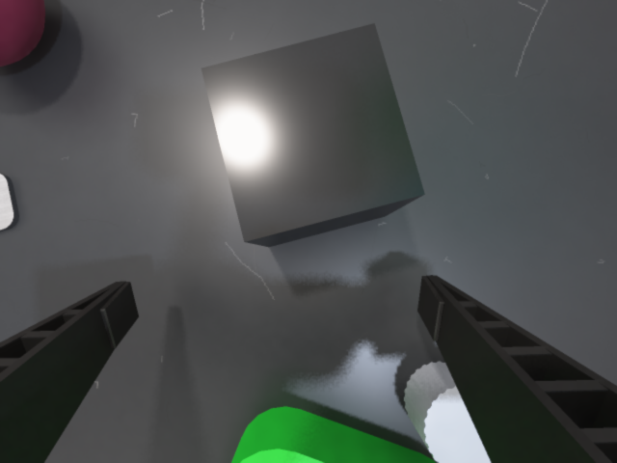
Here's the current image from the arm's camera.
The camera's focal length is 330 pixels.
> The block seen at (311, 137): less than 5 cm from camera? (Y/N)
N
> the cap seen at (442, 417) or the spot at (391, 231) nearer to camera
cap seen at (442, 417)
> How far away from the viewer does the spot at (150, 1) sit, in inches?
6.1
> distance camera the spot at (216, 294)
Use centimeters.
14.5
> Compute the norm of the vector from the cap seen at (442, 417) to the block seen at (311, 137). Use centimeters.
10.3
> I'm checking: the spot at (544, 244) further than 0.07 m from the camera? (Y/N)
Y
